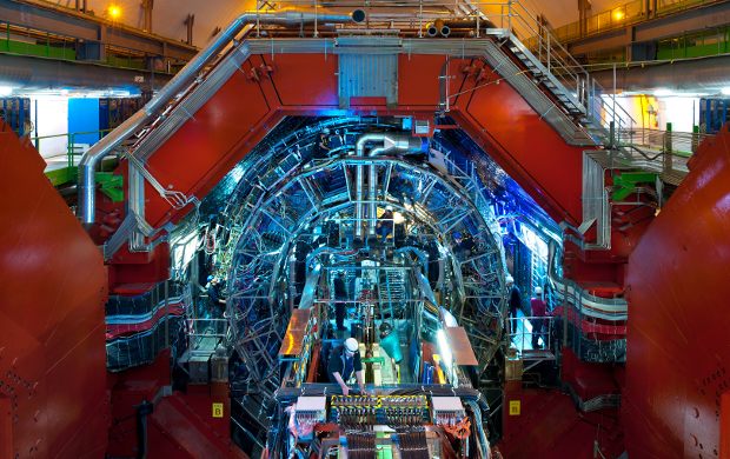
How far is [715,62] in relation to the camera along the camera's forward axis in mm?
12422

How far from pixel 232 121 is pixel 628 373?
5.22 m

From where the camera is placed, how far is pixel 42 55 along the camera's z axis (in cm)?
1339

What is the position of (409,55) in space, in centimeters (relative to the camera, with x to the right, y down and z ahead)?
(52, -204, 984)

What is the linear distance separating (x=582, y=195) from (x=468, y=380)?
12.6ft

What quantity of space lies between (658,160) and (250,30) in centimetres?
515

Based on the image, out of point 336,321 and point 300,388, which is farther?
point 336,321

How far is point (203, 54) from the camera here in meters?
10.0

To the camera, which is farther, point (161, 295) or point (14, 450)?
point (161, 295)

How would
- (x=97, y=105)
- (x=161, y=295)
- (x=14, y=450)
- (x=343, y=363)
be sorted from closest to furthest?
(x=14, y=450)
(x=343, y=363)
(x=161, y=295)
(x=97, y=105)

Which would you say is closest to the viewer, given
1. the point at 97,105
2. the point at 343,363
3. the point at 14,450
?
the point at 14,450

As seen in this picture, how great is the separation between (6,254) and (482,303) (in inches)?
255

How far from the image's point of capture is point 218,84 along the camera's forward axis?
389 inches

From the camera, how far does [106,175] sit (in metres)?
9.69

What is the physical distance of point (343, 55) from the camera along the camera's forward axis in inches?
387

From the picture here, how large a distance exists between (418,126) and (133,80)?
9.85m

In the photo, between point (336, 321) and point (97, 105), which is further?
point (97, 105)

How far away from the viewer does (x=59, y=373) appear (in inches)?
279

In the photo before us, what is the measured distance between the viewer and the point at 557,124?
10039 mm

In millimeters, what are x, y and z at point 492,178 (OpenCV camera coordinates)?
(1825, -732, 11984)

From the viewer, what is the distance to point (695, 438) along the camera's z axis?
6473 mm

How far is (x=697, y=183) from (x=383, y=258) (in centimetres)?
521

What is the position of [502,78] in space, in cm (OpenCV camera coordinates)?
(163, -180, 995)
